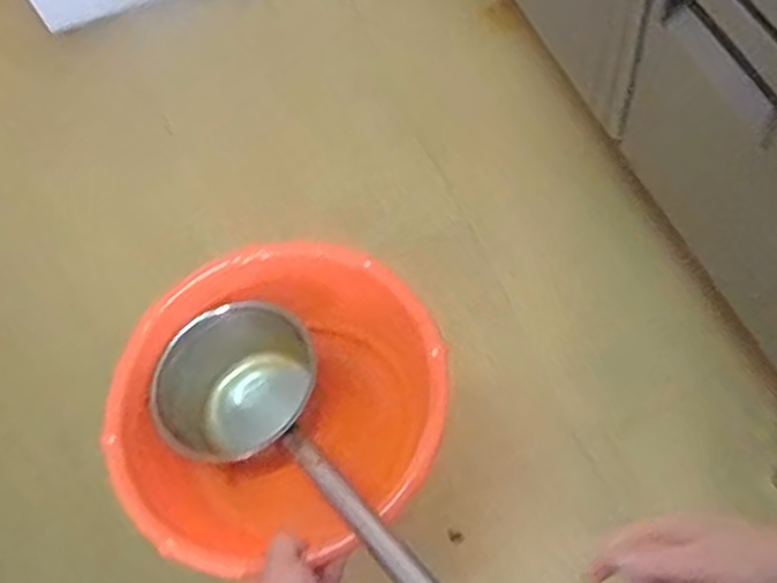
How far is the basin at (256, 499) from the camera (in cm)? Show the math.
Endpoints: (104, 409), (448, 409)
True size ≈ 31.6 cm
Size in pixels = 448 − 104 = 344 px
Focal length ≈ 780 px
Depth = focal length × true size ÷ size in pixels = 780 × 31.6 ÷ 344 = 71.7 cm
